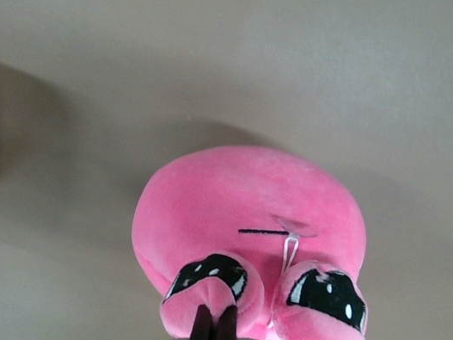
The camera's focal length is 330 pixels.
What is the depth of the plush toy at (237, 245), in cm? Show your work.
True span ≈ 17.4 cm
Edge pixels: (133, 225), (359, 269)
Apparent span = √((359 − 133)² + (269 − 225)²) = 230 px
Distance = focal length × true span ÷ apparent span = 330 × 17.4 ÷ 230 = 25.0 cm
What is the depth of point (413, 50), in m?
0.356
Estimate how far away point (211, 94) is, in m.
0.393
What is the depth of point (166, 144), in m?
0.421
